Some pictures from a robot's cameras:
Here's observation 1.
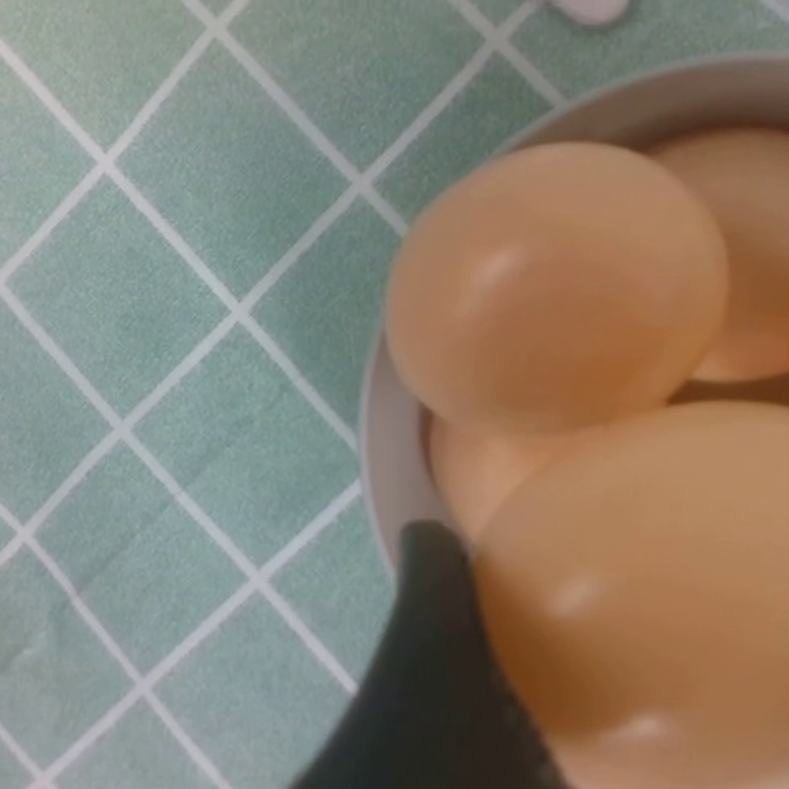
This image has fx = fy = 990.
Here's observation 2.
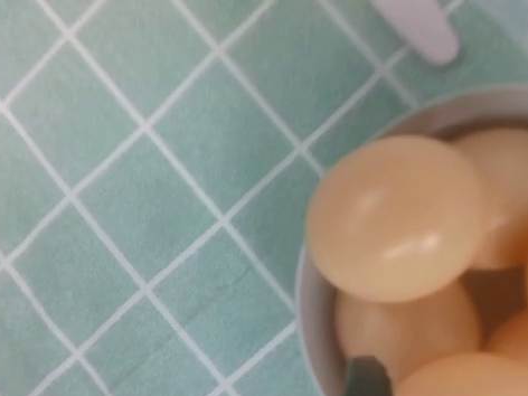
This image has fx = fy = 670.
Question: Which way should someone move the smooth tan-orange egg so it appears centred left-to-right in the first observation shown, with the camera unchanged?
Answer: left

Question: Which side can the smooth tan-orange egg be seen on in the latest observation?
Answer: right

